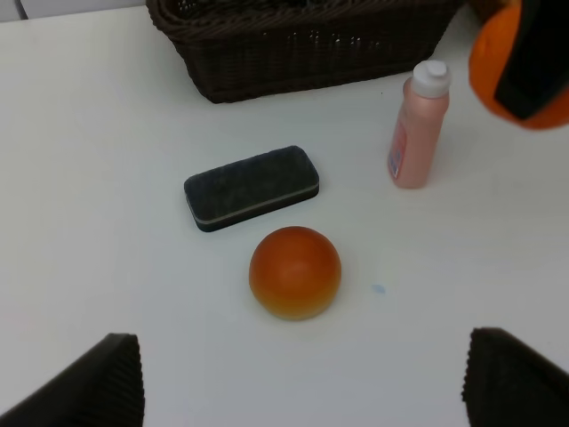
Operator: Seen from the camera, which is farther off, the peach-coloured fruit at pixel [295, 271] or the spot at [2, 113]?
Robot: spot at [2, 113]
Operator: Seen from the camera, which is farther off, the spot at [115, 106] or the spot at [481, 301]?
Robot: spot at [115, 106]
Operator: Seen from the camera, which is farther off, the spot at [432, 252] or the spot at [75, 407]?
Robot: spot at [432, 252]
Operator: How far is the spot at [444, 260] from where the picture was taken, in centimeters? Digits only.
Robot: 43.8
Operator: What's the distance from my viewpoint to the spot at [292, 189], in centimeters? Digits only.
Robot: 45.8
